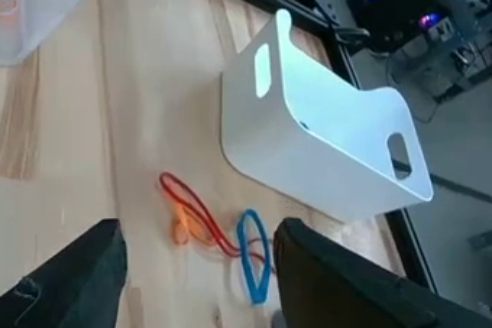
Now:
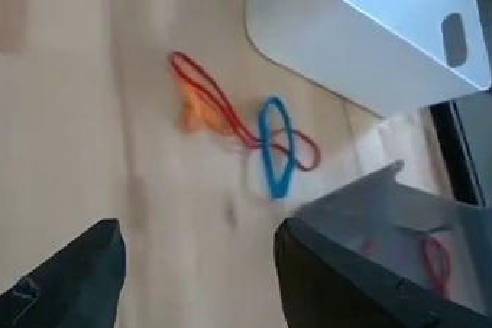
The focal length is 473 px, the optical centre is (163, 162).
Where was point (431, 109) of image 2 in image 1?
[386, 215]
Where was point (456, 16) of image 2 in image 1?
[398, 135]
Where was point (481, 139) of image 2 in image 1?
[433, 228]
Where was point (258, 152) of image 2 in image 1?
[238, 260]
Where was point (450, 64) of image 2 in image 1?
[397, 177]
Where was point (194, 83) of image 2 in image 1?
[181, 200]
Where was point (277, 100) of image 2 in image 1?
[252, 212]
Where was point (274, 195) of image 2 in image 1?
[254, 300]
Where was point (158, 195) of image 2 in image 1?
[153, 306]
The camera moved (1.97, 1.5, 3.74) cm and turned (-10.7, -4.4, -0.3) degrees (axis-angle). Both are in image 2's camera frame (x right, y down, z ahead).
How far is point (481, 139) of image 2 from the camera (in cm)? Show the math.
Same point in image 1: (433, 228)
Lens distortion: small
Without the rotation = (433, 228) rotated by (10.7, 4.4, 0.3) degrees = (481, 142)
Disparity in y = 142 - 139 = 3 px, too small to triangulate
Depth ≈ 234.9 cm
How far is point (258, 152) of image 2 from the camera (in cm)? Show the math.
Same point in image 1: (238, 260)
Lens distortion: small
Without the rotation = (238, 260) rotated by (10.7, 4.4, 0.3) degrees = (274, 172)
Disparity in y = 172 - 152 = 20 px
Pixels from centre = 172 - 162 = 10 px
Depth = (focal length * move down - pixels from centre * move ahead) / disparity = (473 * 1.5 - 10 * 3.74) / 20 = (709.5 - 37.4) / 20 = 672.1 / 20 = 33.6 cm
